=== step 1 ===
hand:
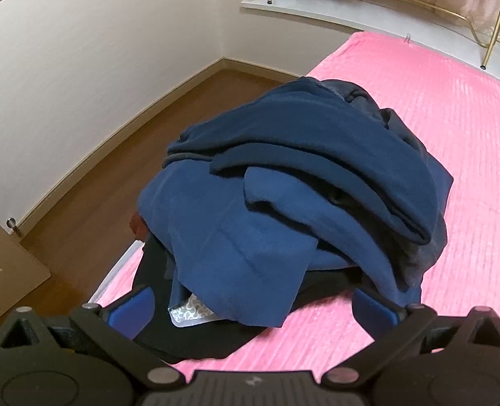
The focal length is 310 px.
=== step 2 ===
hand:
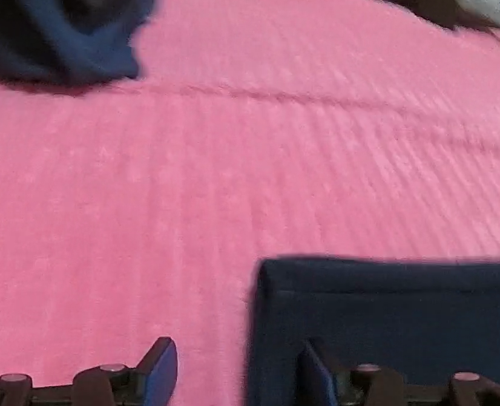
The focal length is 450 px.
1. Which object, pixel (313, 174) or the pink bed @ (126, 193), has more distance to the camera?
Looks like pixel (313, 174).
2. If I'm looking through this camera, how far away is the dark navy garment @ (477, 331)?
Approximately 19.0 centimeters.
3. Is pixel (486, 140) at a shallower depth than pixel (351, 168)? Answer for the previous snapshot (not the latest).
No
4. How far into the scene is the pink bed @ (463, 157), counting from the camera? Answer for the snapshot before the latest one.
Approximately 62.3 centimeters.
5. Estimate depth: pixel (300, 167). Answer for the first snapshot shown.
It's about 32.6 centimeters away.
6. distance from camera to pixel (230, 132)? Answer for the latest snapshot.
It's about 29.0 centimeters away.
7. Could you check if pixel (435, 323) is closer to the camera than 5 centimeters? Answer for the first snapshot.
No
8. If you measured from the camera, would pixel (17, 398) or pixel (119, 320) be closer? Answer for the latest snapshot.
Going with pixel (17, 398).
